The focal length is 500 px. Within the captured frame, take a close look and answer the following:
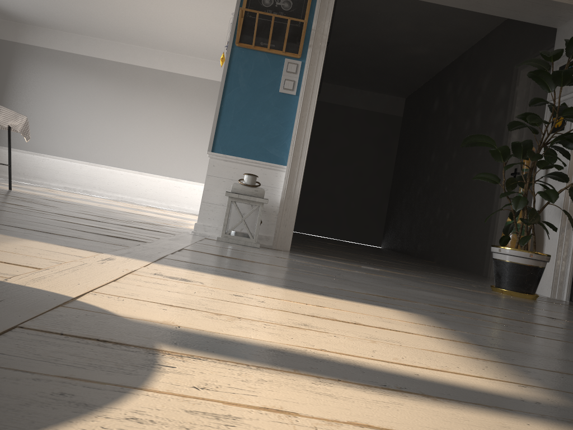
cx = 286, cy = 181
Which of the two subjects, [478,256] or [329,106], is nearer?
[478,256]

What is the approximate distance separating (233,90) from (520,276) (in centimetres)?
231

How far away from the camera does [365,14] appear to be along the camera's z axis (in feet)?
21.0

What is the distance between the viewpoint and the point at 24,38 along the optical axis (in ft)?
31.3

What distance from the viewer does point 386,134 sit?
9.81 metres

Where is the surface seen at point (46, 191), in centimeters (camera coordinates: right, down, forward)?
(-335, 14, 692)

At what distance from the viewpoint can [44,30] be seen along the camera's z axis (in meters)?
9.57

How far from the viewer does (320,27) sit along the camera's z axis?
3.67 m

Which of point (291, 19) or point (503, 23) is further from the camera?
point (503, 23)

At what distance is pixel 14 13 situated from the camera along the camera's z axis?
8.99 meters

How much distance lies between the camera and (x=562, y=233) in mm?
3674

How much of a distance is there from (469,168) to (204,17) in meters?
4.44

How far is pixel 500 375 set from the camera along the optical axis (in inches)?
37.4

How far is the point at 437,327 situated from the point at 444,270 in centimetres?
377

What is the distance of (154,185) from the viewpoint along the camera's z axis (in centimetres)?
949

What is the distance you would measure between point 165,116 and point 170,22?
6.89 ft

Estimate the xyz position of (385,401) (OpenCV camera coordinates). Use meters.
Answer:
(0.14, 0.30, 0.68)

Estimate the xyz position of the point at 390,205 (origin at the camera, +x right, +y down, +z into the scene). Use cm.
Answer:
(200, 46, 952)

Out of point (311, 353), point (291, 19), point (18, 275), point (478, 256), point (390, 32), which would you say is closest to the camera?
point (311, 353)

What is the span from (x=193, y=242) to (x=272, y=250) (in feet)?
2.25

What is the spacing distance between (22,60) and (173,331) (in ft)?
33.7

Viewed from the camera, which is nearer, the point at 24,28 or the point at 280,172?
the point at 280,172

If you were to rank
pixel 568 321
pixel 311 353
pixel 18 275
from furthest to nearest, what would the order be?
pixel 568 321
pixel 18 275
pixel 311 353
